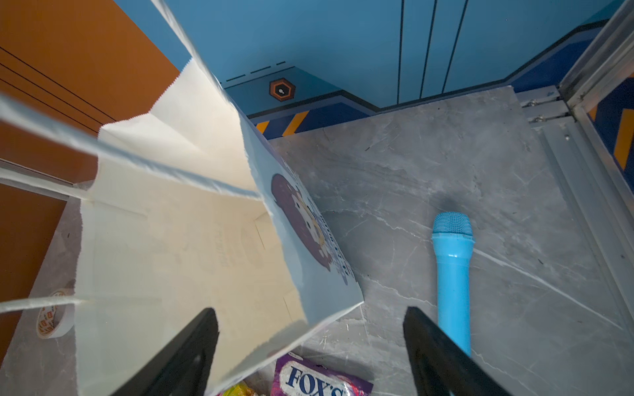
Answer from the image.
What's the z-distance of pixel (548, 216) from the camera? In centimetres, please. 29.3
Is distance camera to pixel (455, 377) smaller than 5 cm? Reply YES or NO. NO
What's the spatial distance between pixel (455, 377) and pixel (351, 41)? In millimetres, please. 342
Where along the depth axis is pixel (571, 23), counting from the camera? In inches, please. 11.3
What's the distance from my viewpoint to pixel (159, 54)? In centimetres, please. 31.6
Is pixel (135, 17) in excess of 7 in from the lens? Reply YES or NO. YES
